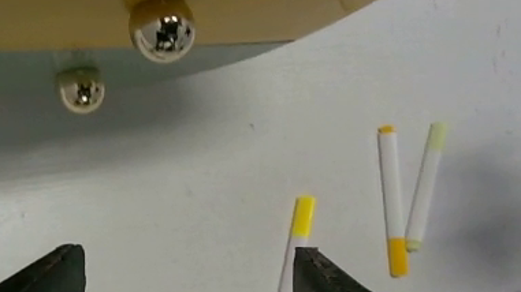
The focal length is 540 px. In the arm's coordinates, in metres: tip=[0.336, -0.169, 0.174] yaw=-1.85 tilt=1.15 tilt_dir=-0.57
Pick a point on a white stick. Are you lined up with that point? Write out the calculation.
White stick: at (302, 219)
Where the gripper would land, going straight down: (33, 275)
Offset right in the picture ≈ 0.183 m
Offset up in the picture ≈ 0.043 m
Picture right, in the arm's axes = (cos(yaw), sin(yaw)) = (cos(-1.85), sin(-1.85)) = (-0.276, -0.961)
Picture up, in the arm's axes = (-sin(yaw), cos(yaw)) = (0.961, -0.276)
Move = offset right * picture right + offset up * picture up = 0.183 * (-0.276, -0.961) + 0.043 * (0.961, -0.276) = (-0.009, -0.188) m
Goal = tip + move = (0.336, -0.169) + (-0.009, -0.188) = (0.327, -0.357) m
Distance to move = sqrt((-0.009)^2 + (-0.188)^2) = 0.188 m
Lined up (within 0.02 m)? 0.188 >= 0.02, so no
